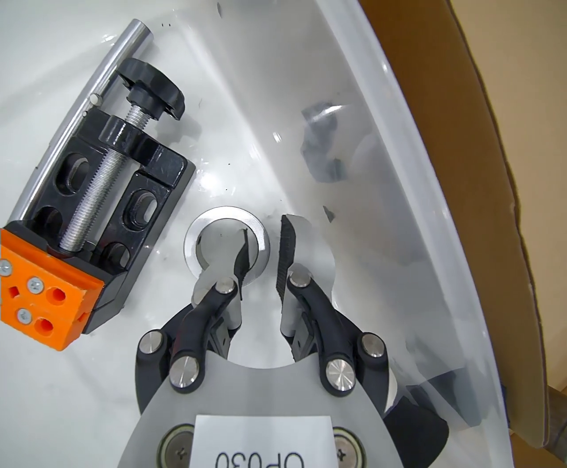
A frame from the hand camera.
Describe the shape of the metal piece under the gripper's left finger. A round ring
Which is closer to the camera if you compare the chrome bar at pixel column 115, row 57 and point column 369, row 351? point column 369, row 351
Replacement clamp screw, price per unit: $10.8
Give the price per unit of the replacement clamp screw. $10.8
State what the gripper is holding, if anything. The gripper isn't holding anything; its fingers are open, with the left one over a metal piece.
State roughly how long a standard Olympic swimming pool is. A standard Olympic swimming pool is 50 metres long.
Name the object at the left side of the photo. A black and orange screw clamp or vise
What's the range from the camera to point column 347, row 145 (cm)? 6.5 cm
